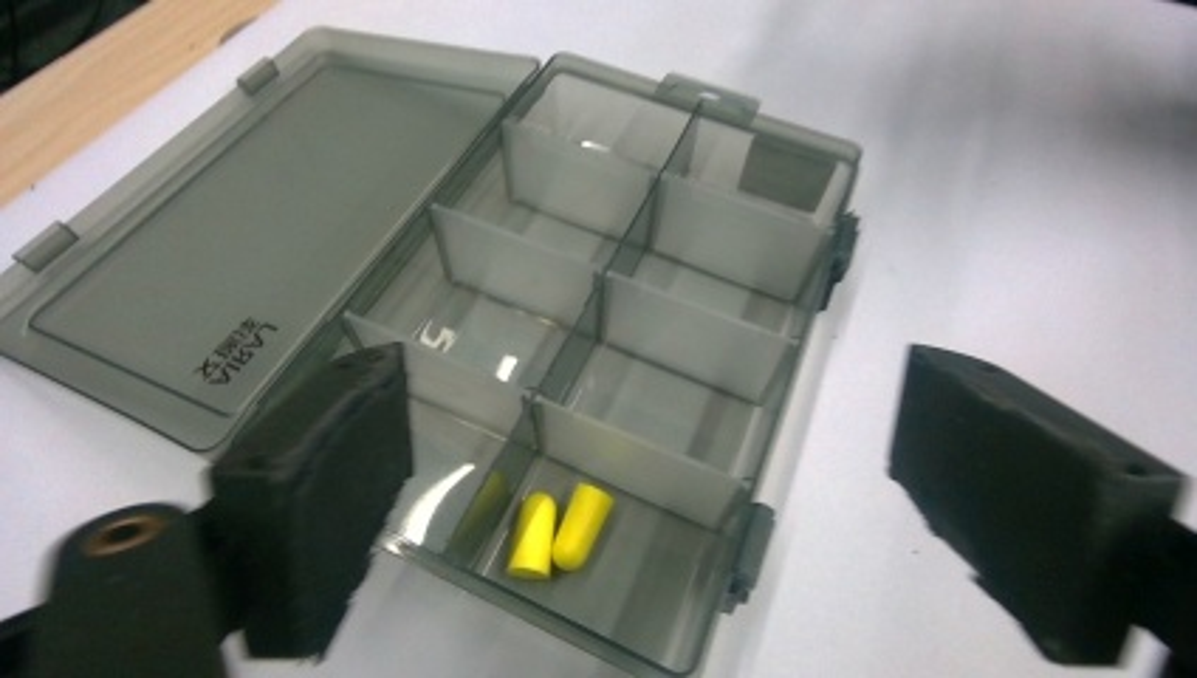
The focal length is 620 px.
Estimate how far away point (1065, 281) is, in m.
0.256
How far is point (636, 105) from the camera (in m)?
0.254
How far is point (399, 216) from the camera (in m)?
0.251
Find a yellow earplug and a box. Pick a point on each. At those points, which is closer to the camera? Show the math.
Yellow earplug: pixel (591, 501), depth ≈ 18.5 cm
Box: pixel (560, 221), depth ≈ 25.9 cm
Comparison: 18.5 < 25.9
Closer to the camera: yellow earplug
